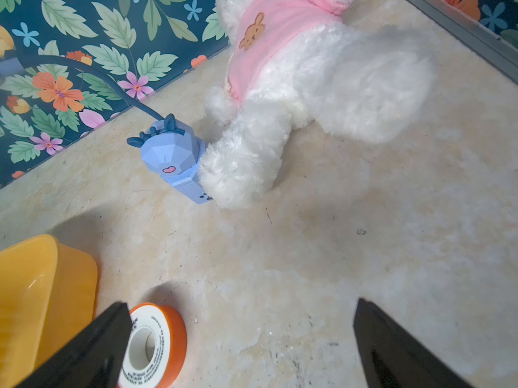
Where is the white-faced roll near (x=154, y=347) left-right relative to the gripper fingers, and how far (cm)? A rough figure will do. 8 centimetres to the left.
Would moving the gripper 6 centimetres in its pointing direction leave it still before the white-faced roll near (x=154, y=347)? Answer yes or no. Yes.
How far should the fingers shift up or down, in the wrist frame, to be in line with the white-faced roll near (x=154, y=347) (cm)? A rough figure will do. 15 centimetres down.
